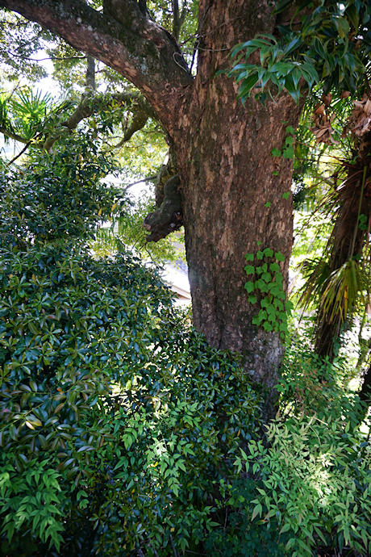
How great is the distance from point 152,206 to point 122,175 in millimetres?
600

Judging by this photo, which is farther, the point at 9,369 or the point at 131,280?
the point at 131,280

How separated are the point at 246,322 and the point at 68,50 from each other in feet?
13.7

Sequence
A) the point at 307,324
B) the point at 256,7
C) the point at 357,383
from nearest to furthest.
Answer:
the point at 256,7 → the point at 307,324 → the point at 357,383

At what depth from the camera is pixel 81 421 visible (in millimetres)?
1221

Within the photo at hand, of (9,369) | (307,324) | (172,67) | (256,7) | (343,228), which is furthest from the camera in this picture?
(307,324)

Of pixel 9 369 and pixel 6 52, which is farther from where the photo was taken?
pixel 6 52

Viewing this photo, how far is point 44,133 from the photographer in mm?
2311

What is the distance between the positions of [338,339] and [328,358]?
24 cm

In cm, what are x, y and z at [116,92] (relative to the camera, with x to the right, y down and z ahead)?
(-94, -254, 428)

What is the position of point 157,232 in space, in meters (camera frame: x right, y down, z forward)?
(-0.26, -0.43, 2.93)

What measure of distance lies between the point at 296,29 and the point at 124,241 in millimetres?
2917

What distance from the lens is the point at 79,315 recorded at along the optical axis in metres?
1.45

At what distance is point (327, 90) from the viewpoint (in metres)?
1.59

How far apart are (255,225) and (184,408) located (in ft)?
4.25

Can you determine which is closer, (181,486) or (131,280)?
(181,486)

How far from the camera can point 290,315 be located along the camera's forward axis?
272cm

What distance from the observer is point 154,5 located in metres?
3.97

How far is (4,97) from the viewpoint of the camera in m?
2.38

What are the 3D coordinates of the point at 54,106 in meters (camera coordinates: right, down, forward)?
(-0.98, -1.28, 2.33)

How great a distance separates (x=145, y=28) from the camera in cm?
218

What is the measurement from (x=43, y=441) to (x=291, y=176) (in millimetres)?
2118

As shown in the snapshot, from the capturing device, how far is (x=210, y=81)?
6.81ft
